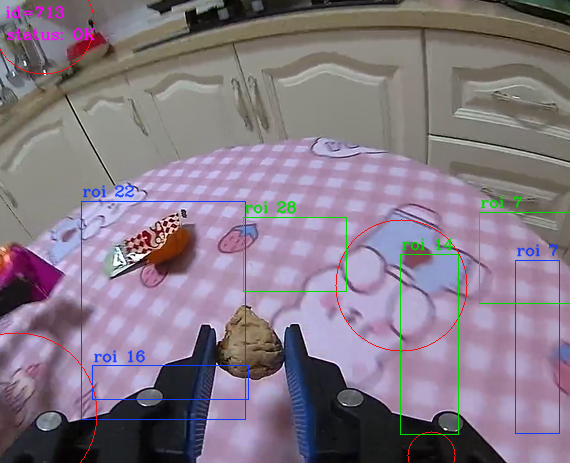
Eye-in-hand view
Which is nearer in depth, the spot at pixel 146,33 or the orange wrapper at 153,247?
orange wrapper at 153,247
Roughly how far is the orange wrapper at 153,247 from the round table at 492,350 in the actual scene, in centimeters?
23.1
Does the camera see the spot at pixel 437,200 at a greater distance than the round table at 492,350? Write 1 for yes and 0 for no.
1
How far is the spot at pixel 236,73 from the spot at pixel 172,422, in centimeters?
76.6
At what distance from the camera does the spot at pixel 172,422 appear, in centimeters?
7.0
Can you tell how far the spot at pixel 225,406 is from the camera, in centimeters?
14.9
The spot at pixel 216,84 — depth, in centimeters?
75.4
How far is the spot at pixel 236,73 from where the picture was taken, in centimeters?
70.9
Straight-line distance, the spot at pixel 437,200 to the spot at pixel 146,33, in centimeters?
162.7
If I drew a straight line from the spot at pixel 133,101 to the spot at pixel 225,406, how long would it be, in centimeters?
99.9
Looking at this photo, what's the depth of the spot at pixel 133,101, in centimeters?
90.3
